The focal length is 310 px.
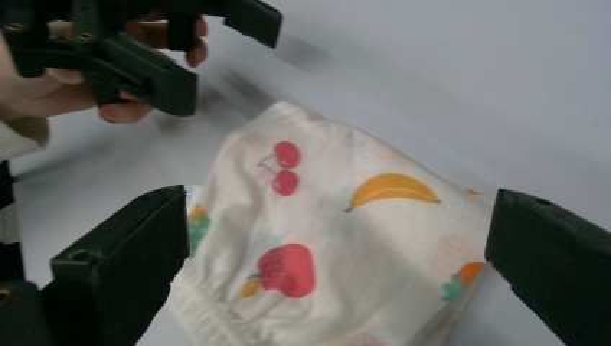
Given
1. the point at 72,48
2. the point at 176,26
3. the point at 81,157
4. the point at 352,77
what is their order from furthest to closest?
the point at 81,157 → the point at 352,77 → the point at 176,26 → the point at 72,48

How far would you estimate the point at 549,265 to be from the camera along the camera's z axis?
0.064 meters

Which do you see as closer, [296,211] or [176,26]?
[296,211]

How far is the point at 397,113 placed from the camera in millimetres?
202

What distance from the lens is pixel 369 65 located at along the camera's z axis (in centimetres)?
23.2

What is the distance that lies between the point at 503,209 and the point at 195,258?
0.461 feet

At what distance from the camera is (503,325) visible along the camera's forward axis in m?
0.131

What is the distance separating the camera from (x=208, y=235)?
0.167 m

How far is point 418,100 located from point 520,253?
14.7 cm

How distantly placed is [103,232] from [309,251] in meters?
0.114

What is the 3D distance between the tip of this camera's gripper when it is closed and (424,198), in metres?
0.066

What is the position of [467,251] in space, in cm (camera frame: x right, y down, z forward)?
(7.4, 3.6, 14.1)

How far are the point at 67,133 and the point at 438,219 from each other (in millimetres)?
381

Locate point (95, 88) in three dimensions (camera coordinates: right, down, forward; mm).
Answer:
(-138, -55, 205)

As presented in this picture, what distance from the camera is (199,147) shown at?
0.249m

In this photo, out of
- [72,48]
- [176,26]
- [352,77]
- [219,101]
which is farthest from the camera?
[219,101]

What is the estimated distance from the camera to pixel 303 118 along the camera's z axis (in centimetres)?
18.8

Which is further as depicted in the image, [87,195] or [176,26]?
[87,195]

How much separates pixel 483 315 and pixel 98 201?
288 mm

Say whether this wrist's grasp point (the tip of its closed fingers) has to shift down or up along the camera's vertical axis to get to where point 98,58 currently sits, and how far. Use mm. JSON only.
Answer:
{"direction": "up", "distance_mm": 58}

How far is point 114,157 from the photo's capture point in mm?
286

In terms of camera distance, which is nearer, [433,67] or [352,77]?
[433,67]

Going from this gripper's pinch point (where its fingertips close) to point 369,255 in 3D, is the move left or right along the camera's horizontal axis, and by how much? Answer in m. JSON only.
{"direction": "right", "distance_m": 0.024}

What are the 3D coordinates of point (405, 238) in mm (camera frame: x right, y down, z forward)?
(50, 33, 157)

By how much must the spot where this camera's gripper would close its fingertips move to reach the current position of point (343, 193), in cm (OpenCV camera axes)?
(1.3, 0.5, 6.3)

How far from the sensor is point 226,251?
0.164m

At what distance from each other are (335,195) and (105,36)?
0.135 metres
